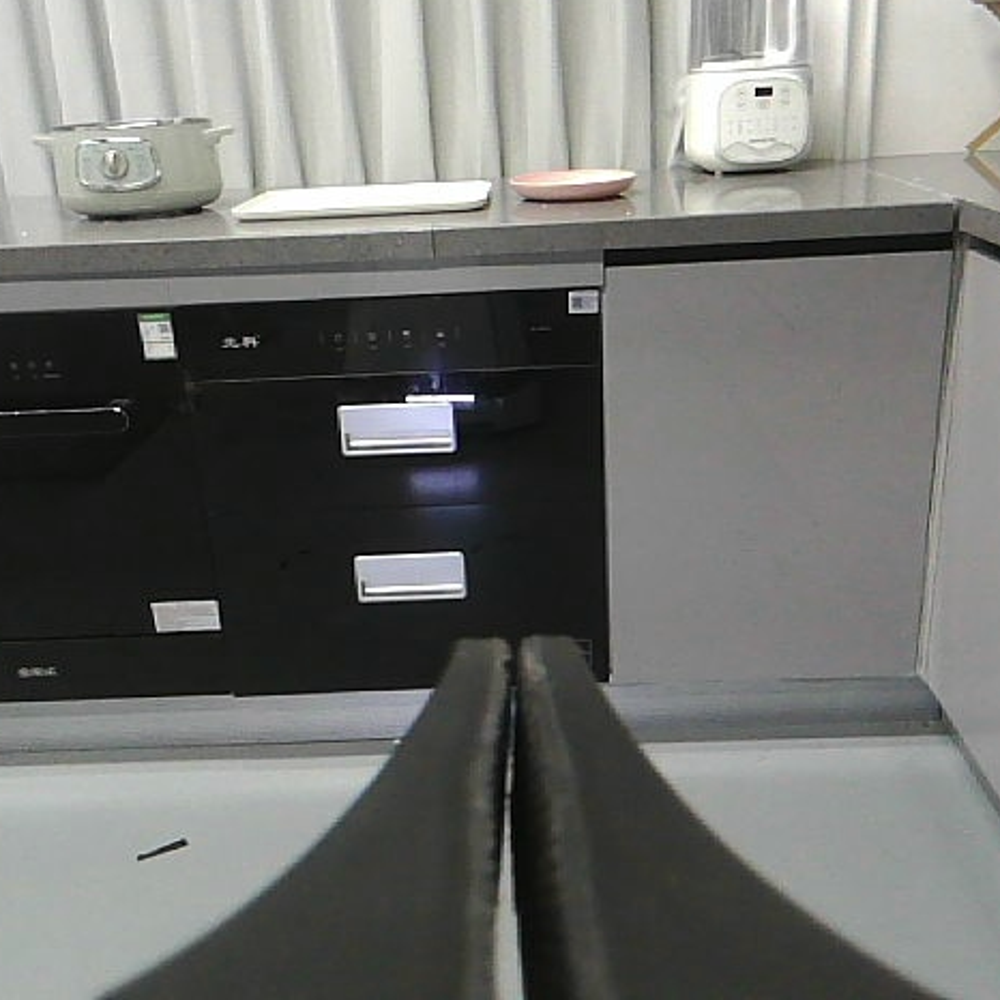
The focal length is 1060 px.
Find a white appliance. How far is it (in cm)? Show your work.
Position in the image: (747, 104)
Opposite edges: (692, 71), (810, 71)
Size in the image = 810 - 692 = 118 px
Real size ≈ 19.0 cm
Distance from the camera = focal length × real size / size in the image = 1060 × 19.0 / 118 = 170.7 cm
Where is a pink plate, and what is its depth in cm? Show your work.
Position in the image: (552, 185)
Opposite edges: (511, 185), (629, 185)
Size in the image = 629 - 511 = 118 px
Real size ≈ 17.9 cm
Distance from the camera = focal length × real size / size in the image = 1060 × 17.9 / 118 = 160.8 cm
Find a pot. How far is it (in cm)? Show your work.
Position in the image: (123, 168)
Opposite edges: (133, 120), (139, 214)
Size in the image = √((139 - 133)² + (214 - 120)²) = 94 px
Real size ≈ 13.6 cm
Distance from the camera = focal length × real size / size in the image = 1060 × 13.6 / 94 = 153.4 cm
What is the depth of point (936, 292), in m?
1.425
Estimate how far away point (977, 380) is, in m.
1.368
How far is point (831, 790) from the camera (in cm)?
155.4
